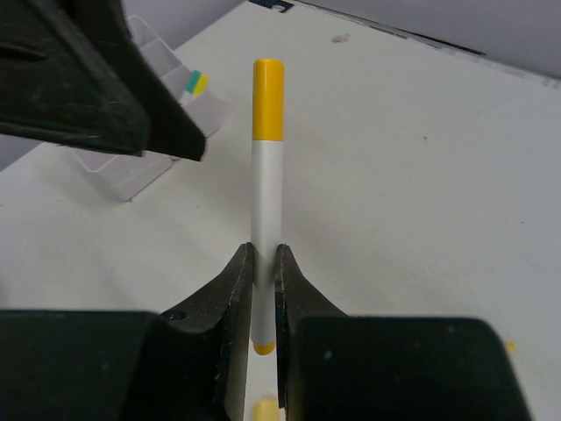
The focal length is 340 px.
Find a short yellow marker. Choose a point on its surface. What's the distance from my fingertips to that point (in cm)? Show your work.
Where the fingertips would meet: at (266, 254), depth ≈ 14.9 cm
Short yellow marker: at (267, 70), depth ≈ 12.8 cm
Ahead = object depth − fingertip depth = 12.8 − 14.9 = -2.1 cm
Right of the fingertips ≈ 0.1 cm
Down from the fingertips ≈ -7.1 cm
Straight-line distance = √(ahead² + right² + down²) = √((-2.1)² + 0.1² + (-7.1)²) = 7.4 cm
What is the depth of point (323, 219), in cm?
41.0
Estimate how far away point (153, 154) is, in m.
0.467
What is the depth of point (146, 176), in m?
0.479
